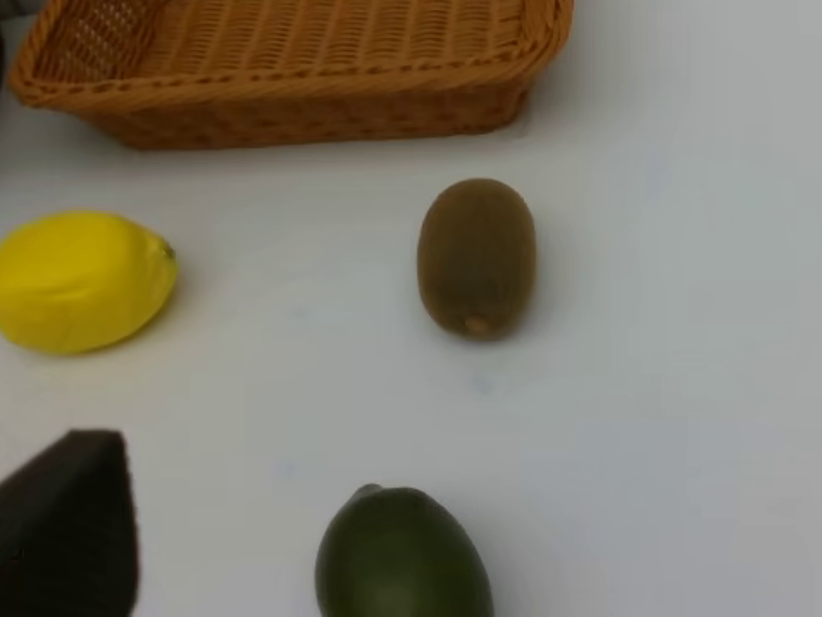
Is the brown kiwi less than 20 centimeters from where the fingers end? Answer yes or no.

No

